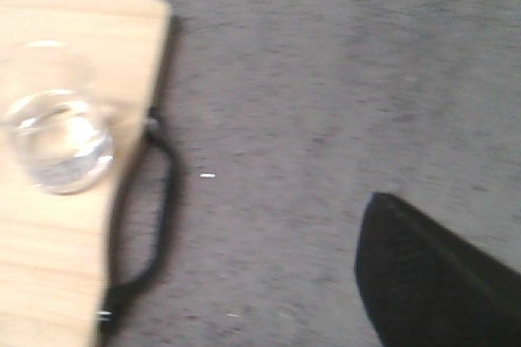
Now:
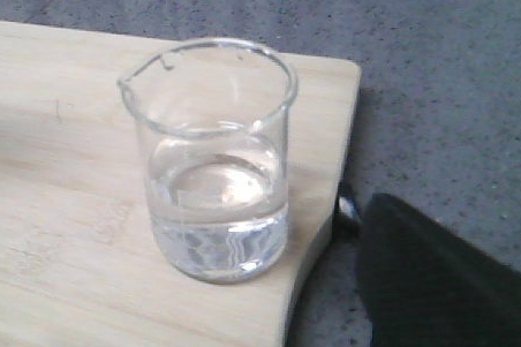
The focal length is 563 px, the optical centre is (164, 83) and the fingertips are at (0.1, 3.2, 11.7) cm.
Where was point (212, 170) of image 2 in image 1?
[52, 122]
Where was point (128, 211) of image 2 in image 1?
[3, 151]
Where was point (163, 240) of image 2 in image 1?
[28, 173]
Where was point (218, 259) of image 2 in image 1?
[65, 181]
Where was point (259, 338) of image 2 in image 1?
[95, 225]
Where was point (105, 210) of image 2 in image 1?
out of view
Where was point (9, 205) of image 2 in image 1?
out of view
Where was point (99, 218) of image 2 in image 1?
out of view
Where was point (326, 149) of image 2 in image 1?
[138, 84]
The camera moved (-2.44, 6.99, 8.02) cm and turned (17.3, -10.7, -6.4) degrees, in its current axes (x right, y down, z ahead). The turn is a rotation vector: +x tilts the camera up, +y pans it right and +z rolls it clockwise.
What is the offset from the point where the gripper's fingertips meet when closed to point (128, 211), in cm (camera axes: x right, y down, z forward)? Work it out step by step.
Match in image 1: (3, 151)
Lens distortion: small
With the camera's turn undone = (3, 151) rotated by (-17.3, 10.7, 6.4) degrees = (88, 316)
Disparity in y = 316 − 211 = 105 px
Pixels from centre = 316 − 83 = 233 px
Depth = (focal length × move down − pixels from centre × move ahead) ÷ disparity = (563 × 6.99 − 233 × 8.02) ÷ 105 = (3935.37 − 1868.66) ÷ 105 = 2066.71 ÷ 105 = 19.7 cm
Right of the camera = (x − centre x) × depth ÷ focal length = (128 − 164) × 19.7 ÷ 563 = -1.3 cm
Down from the camera = (y − centre y) × depth ÷ focal length = (211 − 83) × 19.7 ÷ 563 = 4.5 cm
Offset = (right, down, depth) − fingertips = (-1.3, 4.5, 19.7) − (0.1, 3.2, 11.7) = (-1.4, 1.3, 8.0) cm
Is that point where the fingertips would close? no
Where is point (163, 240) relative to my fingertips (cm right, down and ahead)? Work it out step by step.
Match in image 1: (28, 173)
Lens distortion: small
With the camera's turn undone = (28, 173) rotated by (-17.3, 10.7, 6.4) degrees = (109, 345)
Disparity in y = 345 − 240 = 105 px
Pixels from centre = 345 − 83 = 262 px
Depth = (focal length × move down − pixels from centre × move ahead) ÷ disparity = (563 × 6.99 − 262 × 8.02) ÷ 105 = (3935.37 − 2101.24) ÷ 105 = 1834.13 ÷ 105 = 17.5 cm
Right of the camera = (x − centre x) × depth ÷ focal length = (163 − 164) × 17.5 ÷ 563 = 0.0 cm
Down from the camera = (y − centre y) × depth ÷ focal length = (240 − 83) × 17.5 ÷ 563 = 4.9 cm
Offset = (right, down, depth) − fingertips = (0.0, 4.9, 17.5) − (0.1, 3.2, 11.7) = (-0.1, 1.7, 5.8) cm
Is that point where the fingertips would close? no
